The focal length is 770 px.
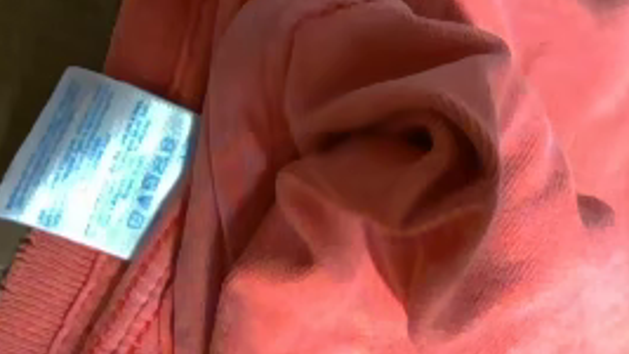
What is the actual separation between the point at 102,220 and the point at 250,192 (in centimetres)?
2.9

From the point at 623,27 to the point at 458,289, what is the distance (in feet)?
0.35

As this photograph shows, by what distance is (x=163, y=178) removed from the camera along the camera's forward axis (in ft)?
0.49

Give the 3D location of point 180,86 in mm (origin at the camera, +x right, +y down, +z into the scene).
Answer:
(-27, -18, 153)

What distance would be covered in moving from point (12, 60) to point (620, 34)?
0.513 feet

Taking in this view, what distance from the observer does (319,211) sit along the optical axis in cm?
14.7

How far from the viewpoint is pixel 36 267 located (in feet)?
0.48

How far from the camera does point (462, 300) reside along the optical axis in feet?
0.47

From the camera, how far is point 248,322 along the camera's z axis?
145 mm

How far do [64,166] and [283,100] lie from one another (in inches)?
1.72

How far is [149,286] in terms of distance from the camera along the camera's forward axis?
0.498 ft

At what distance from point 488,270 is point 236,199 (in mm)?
50

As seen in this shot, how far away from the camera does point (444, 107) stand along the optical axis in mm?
141

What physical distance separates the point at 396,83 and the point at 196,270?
5.3cm

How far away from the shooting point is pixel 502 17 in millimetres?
189

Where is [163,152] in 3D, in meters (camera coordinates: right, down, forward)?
(-0.030, -0.005, 0.149)

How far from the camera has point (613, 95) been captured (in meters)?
0.21

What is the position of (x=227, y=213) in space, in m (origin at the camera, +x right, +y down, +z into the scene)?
(-0.017, 0.007, 0.151)
